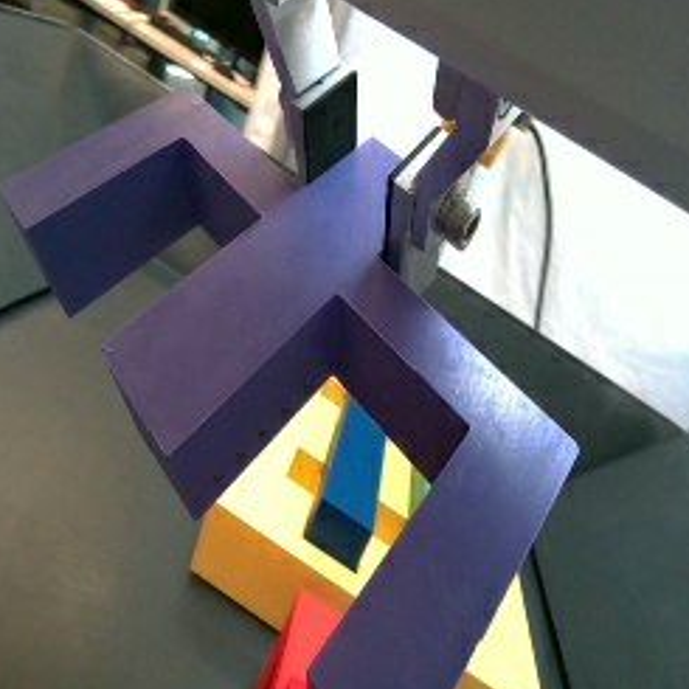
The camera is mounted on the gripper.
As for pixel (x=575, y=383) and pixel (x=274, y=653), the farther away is pixel (x=575, y=383).
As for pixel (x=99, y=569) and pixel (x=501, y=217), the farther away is pixel (x=501, y=217).
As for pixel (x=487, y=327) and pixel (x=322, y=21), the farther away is pixel (x=487, y=327).
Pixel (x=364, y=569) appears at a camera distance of 0.287 m.
